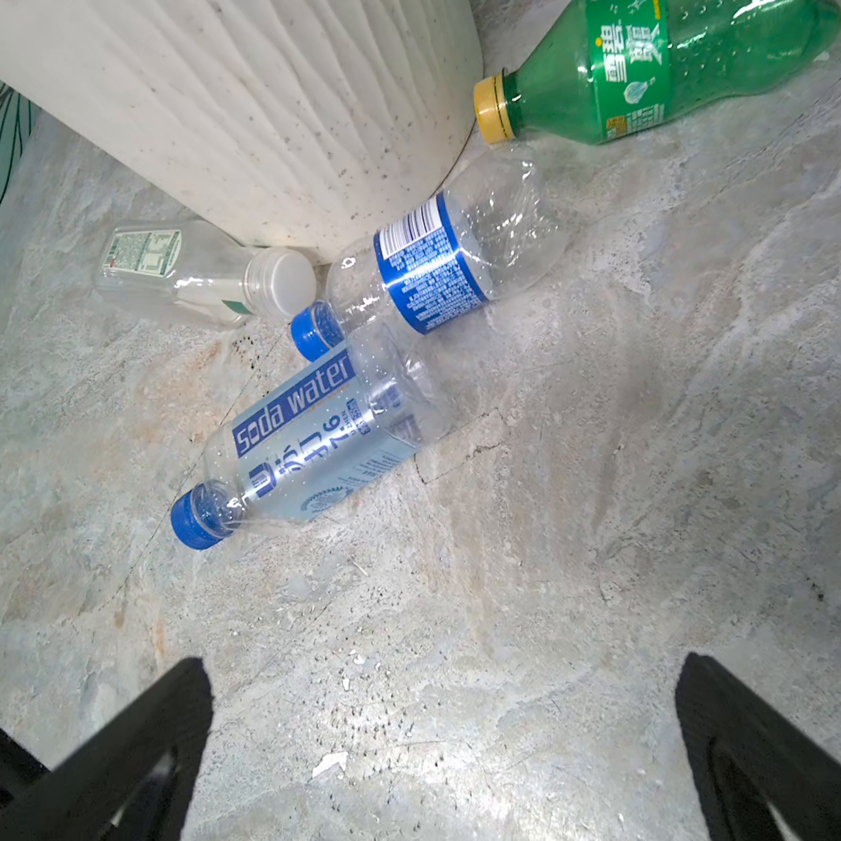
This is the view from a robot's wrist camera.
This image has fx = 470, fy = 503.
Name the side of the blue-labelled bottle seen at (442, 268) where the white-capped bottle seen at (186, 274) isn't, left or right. right
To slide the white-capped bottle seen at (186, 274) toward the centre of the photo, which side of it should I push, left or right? left
